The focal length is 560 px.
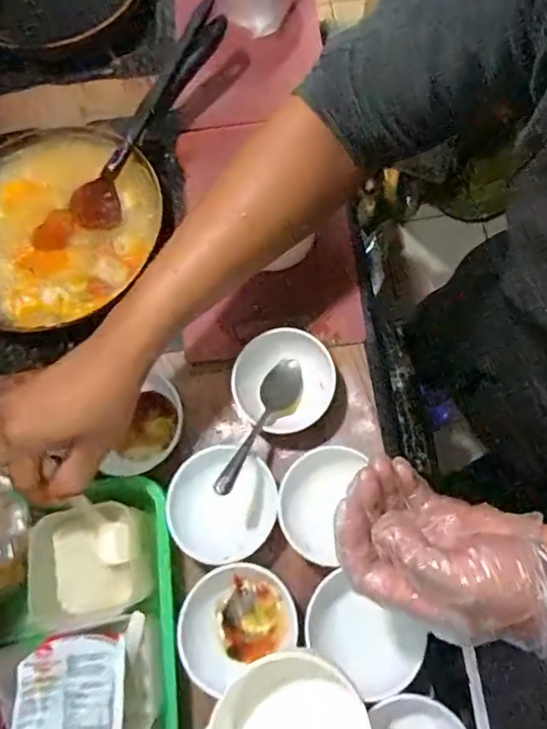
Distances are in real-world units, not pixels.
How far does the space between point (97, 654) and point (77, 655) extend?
0.01 m

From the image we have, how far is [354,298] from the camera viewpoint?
56.9 centimetres

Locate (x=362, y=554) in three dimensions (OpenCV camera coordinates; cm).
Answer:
(5.9, 11.4, 35.9)

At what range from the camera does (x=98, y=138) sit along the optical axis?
62.6 cm

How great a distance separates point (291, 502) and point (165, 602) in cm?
13.2

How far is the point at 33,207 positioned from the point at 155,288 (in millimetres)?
300

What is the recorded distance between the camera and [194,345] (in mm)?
571

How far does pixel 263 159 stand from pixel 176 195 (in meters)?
0.25

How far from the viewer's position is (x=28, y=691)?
428 millimetres

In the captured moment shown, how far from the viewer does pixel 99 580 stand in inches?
19.59

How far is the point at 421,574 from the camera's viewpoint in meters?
0.32

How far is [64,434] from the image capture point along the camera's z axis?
1.335 ft

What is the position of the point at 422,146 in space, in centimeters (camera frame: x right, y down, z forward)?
(10.5, -15.4, 36.2)

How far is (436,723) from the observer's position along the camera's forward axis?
18.30 inches

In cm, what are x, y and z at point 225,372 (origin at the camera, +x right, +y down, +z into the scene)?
(-4.4, 0.1, 57.4)

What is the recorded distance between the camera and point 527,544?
0.32 meters
